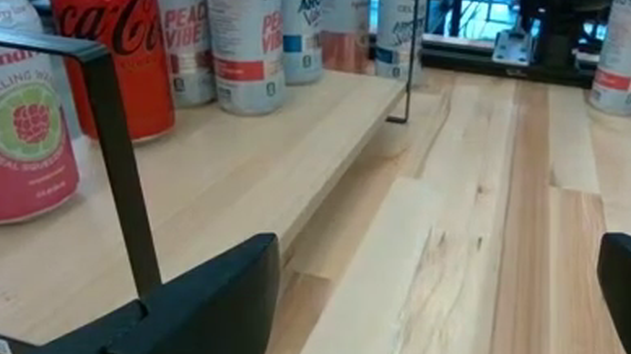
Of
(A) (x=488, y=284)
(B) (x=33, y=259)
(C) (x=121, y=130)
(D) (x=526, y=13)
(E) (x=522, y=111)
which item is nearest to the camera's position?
(C) (x=121, y=130)

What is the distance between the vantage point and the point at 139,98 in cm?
39.8

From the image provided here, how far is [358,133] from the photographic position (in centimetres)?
42.7

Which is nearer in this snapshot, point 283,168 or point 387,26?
point 283,168

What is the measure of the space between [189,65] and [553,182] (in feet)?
1.08

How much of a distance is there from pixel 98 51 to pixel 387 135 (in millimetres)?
401

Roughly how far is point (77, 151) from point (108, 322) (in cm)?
34.9

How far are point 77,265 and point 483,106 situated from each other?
466 millimetres

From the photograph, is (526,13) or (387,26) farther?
(526,13)

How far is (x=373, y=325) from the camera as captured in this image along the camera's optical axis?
30.3 cm

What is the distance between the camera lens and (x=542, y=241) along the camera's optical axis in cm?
37.0

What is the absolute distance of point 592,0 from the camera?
1.958 ft

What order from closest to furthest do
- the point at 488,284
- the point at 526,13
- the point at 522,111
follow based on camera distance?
the point at 488,284 → the point at 522,111 → the point at 526,13

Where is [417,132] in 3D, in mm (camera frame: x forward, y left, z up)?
(537, -106, 46)

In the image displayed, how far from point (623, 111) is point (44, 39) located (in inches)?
23.84

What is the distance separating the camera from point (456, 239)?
0.37 meters

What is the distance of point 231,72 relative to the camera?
1.434 ft

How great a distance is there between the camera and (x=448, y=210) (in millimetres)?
406

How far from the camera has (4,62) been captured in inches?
10.40

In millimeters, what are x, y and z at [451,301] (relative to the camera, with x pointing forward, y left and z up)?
(318, -84, -77)

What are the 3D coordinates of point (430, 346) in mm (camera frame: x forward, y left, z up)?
(288, -64, -94)

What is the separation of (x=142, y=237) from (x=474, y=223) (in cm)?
27.6
